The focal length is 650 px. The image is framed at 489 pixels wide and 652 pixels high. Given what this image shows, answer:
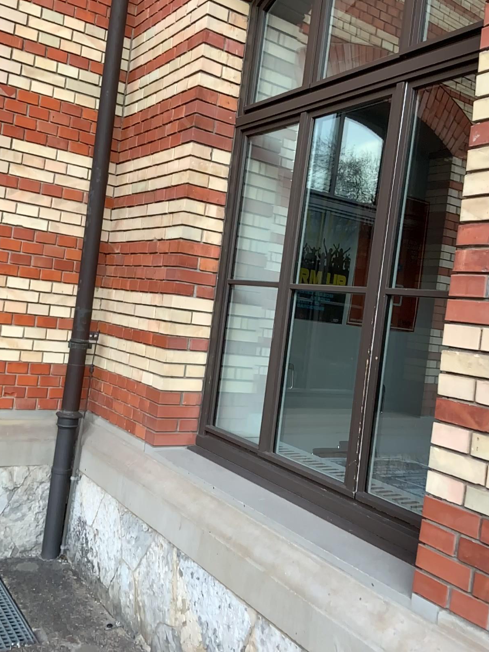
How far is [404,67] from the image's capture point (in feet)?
7.85

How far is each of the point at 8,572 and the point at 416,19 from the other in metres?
3.30

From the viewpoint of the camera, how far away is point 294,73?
357cm

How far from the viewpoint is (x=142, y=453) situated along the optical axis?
3306 mm

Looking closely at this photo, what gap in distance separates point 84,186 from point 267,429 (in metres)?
1.94

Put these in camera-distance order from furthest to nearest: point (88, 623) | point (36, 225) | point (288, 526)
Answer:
point (36, 225) > point (88, 623) > point (288, 526)

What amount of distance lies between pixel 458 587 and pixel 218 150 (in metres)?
2.35

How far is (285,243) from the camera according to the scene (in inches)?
115

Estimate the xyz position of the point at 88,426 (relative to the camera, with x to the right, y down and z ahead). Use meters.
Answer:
(-0.91, 0.58, 3.80)

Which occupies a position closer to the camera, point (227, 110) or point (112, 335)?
point (227, 110)

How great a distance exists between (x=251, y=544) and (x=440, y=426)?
94 centimetres

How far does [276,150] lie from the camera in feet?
11.6

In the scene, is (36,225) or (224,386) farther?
(36,225)

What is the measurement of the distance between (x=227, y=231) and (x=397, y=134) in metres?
1.21

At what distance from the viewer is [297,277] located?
2.84 metres

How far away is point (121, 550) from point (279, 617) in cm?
129

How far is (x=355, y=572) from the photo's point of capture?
2023 mm

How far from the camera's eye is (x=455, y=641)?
1.70m

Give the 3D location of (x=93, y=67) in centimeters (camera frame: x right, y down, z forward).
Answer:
(-90, -155, 386)

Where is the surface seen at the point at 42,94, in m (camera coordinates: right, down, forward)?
(-1.18, -1.35, 3.76)

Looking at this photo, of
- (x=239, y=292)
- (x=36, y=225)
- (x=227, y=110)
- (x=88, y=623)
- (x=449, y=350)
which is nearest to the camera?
(x=449, y=350)

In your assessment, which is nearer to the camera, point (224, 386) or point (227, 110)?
point (227, 110)

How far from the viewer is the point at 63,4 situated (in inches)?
148
